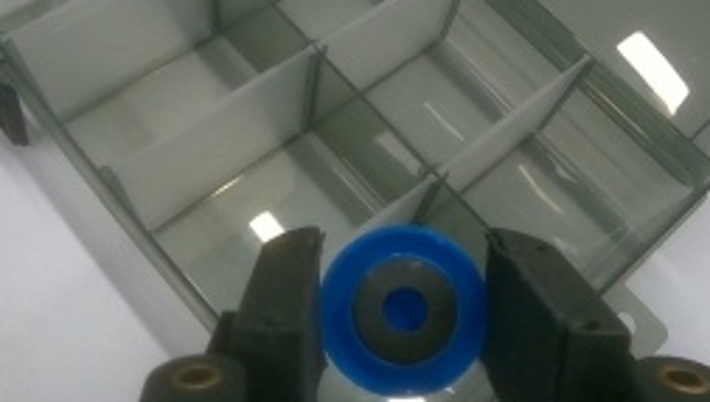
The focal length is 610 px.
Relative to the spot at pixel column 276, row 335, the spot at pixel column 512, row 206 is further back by 5 inches.
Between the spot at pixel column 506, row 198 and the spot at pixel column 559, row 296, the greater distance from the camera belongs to the spot at pixel column 506, row 198.
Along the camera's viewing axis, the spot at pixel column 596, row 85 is 7 inches out.
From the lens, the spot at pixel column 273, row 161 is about 8 inches away.
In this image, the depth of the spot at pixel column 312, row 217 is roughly 7 inches.
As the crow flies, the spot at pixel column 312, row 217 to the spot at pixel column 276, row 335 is 5 inches.
